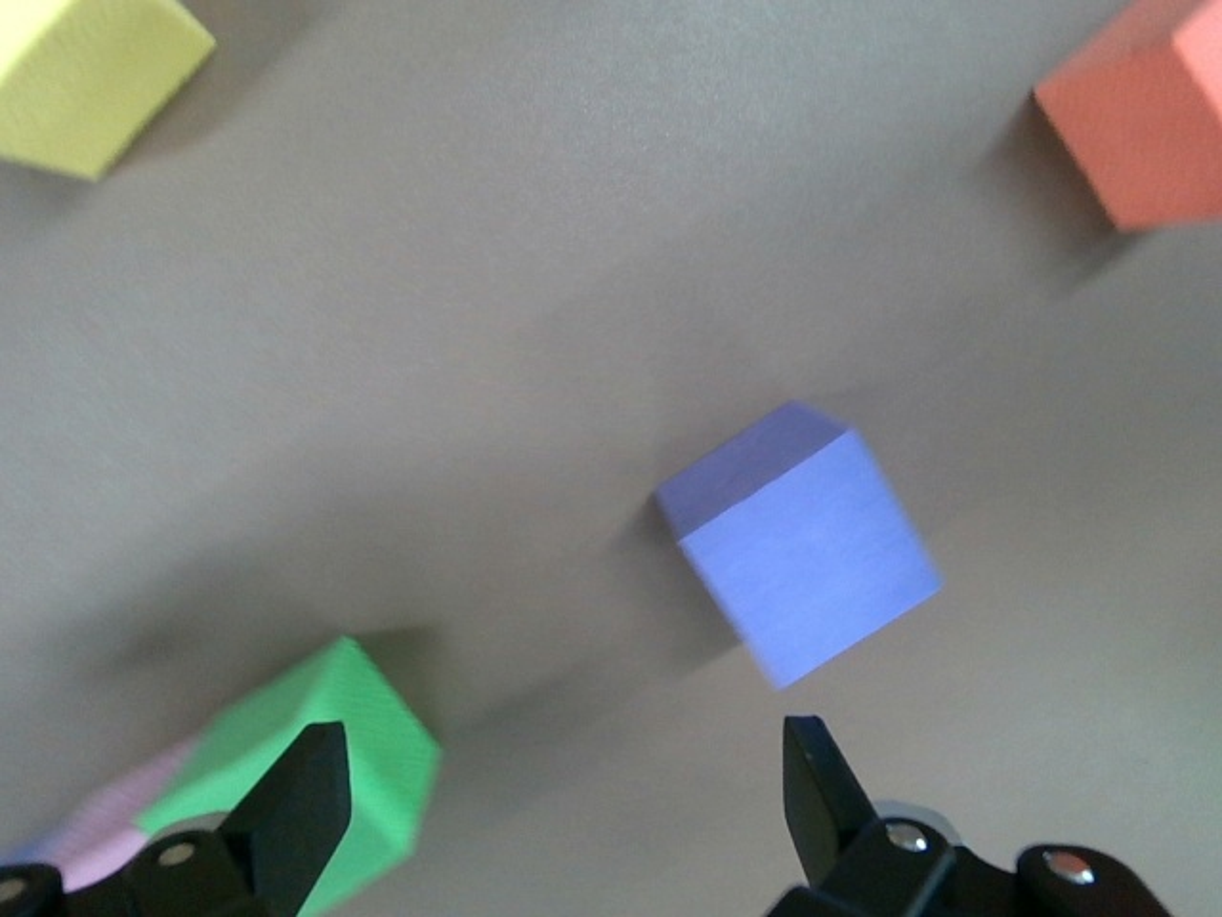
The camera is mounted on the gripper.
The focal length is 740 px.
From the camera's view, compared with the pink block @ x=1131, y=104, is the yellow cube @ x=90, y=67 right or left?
left
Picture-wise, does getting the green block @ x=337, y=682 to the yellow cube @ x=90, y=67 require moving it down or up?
up
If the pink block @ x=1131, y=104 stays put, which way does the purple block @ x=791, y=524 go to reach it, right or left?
right
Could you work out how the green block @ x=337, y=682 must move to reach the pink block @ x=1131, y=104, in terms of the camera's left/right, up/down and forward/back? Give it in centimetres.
24.5 to the right; 18.0 up; 3.7 back
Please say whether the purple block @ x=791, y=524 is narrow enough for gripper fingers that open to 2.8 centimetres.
Nope
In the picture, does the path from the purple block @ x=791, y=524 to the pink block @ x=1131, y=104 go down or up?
up
